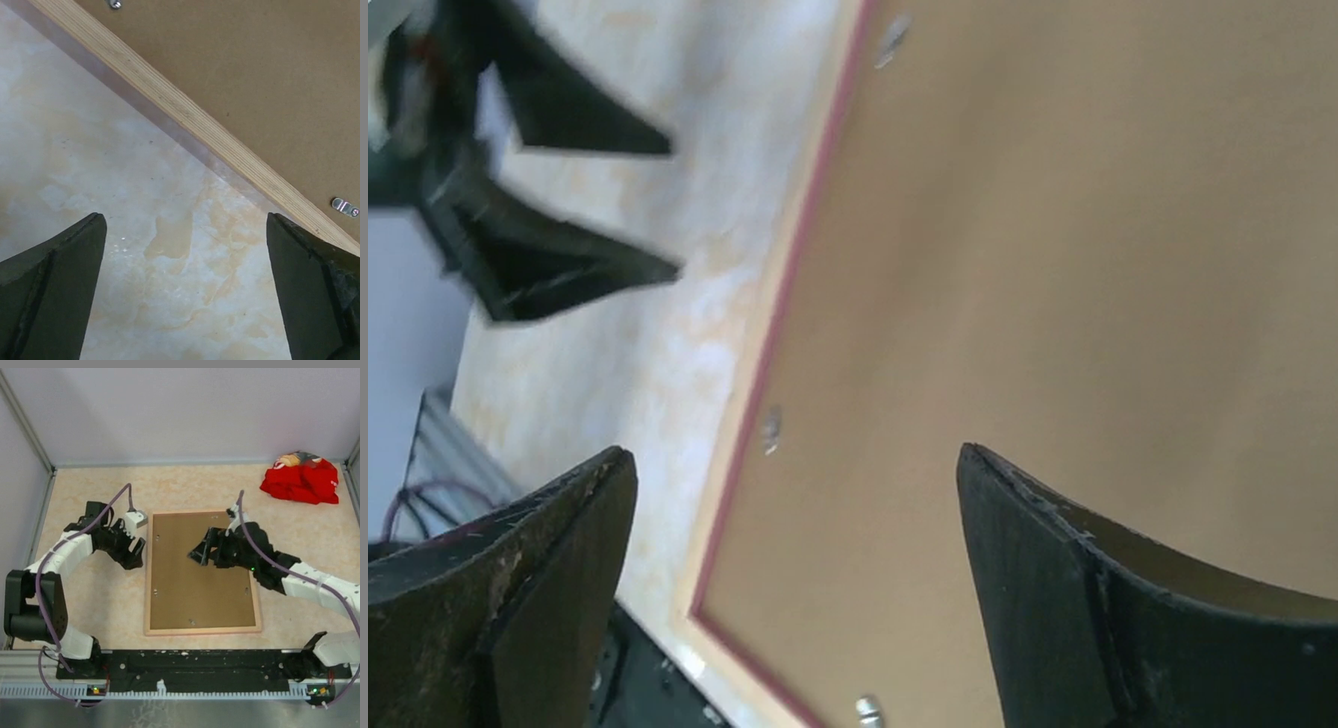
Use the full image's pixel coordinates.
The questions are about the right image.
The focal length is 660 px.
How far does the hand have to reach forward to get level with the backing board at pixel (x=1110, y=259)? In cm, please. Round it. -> 11 cm
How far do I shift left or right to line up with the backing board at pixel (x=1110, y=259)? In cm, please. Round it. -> 12 cm right
